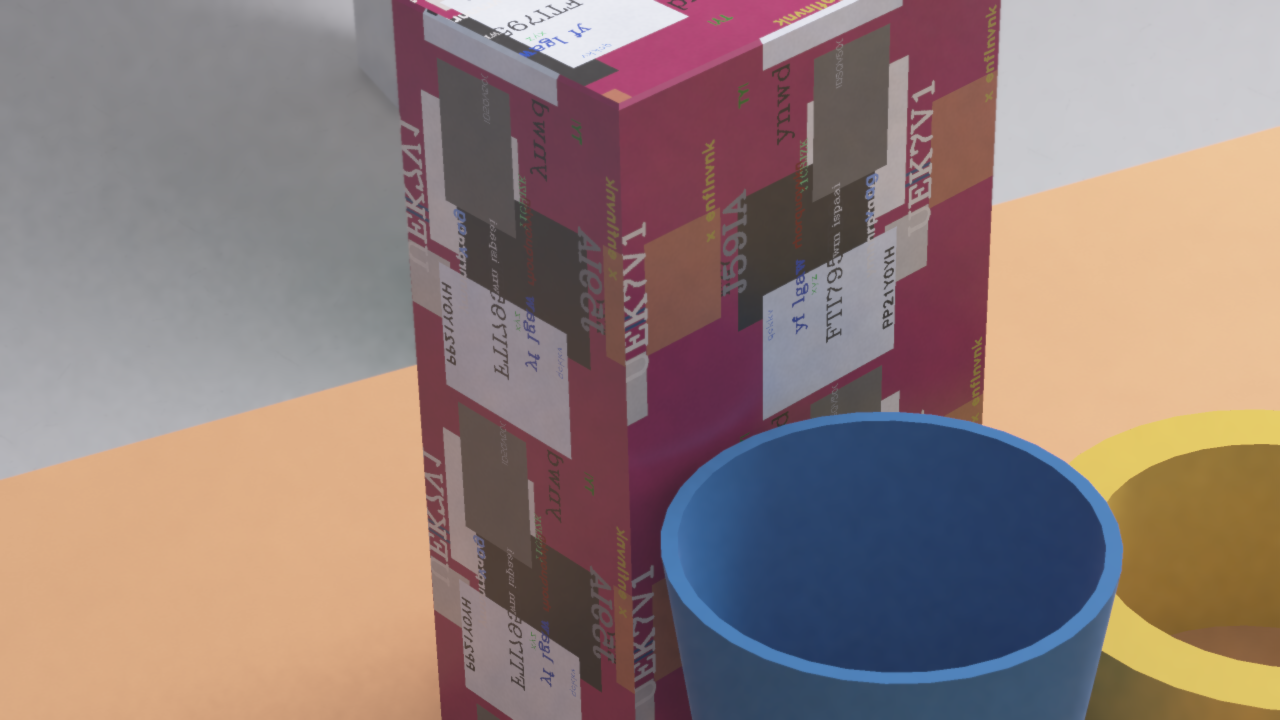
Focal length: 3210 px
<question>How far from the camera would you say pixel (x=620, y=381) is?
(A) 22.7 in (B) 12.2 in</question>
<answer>A</answer>
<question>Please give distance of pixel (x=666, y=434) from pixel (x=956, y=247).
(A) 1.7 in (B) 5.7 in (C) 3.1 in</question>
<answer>C</answer>
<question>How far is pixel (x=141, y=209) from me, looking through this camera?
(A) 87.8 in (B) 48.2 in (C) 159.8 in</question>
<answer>A</answer>
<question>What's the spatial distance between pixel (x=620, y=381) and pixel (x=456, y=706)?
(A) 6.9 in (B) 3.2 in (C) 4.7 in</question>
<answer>C</answer>
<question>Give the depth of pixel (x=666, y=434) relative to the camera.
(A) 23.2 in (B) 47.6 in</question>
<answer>A</answer>
